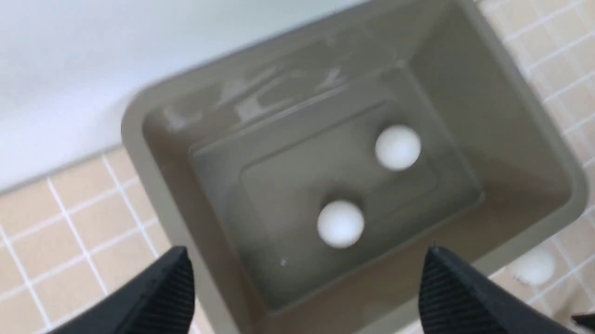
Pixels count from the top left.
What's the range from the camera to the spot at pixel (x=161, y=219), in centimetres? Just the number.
27.0
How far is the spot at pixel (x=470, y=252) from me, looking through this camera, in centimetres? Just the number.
30.9
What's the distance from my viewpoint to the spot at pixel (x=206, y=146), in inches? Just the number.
14.7
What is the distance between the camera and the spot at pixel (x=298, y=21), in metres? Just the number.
0.318
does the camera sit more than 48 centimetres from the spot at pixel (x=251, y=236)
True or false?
false
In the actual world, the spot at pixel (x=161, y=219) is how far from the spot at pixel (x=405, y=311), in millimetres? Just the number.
171
